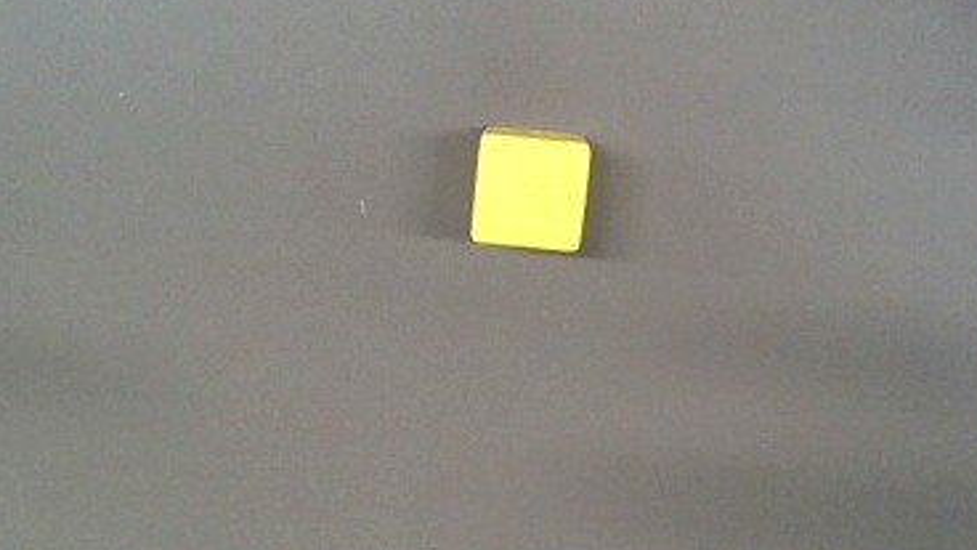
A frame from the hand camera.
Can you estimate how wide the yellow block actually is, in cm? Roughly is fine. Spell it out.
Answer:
Five centimetres.
